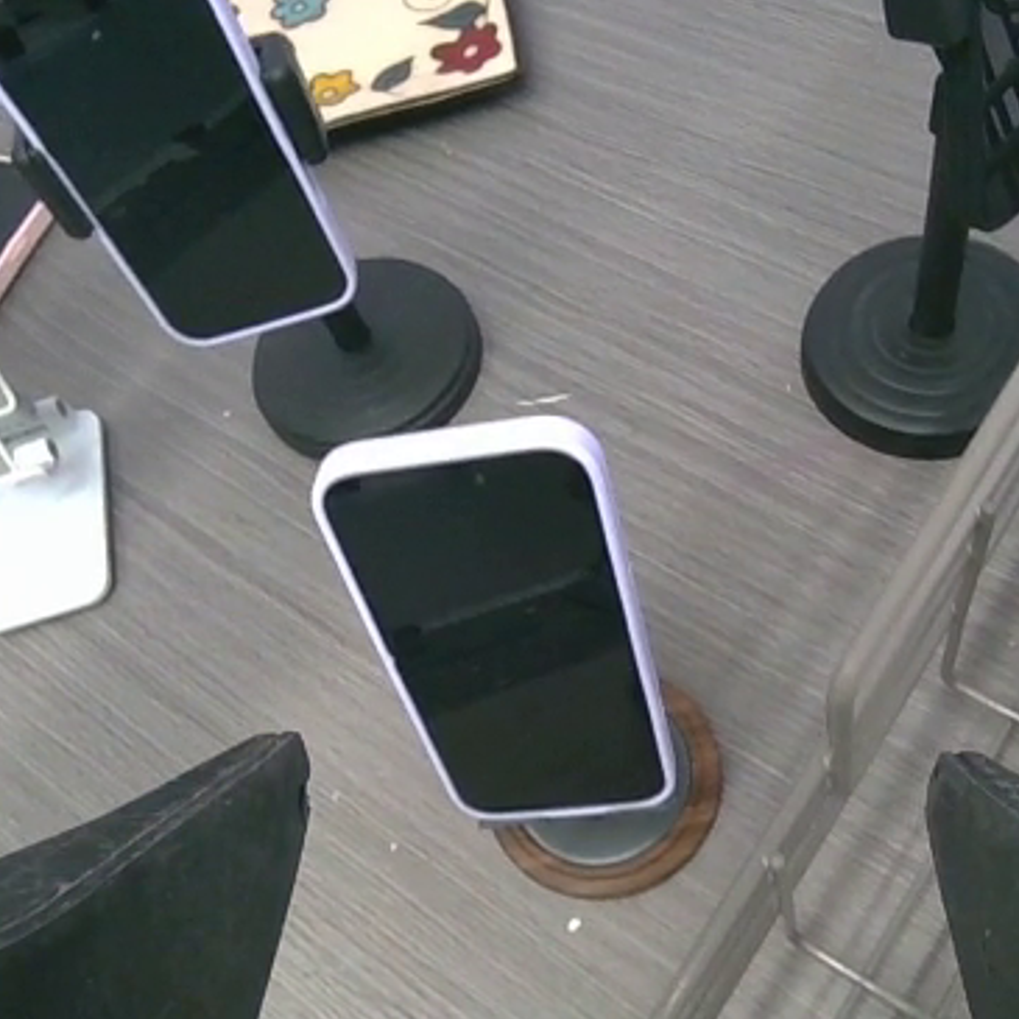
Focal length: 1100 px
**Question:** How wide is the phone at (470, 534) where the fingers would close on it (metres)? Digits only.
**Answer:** 0.074

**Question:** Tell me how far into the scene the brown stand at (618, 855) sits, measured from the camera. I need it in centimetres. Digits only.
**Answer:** 40.9

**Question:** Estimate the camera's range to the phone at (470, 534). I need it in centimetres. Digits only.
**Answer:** 27.9

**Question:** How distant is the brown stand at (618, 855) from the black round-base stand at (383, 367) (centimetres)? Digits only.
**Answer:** 25.3

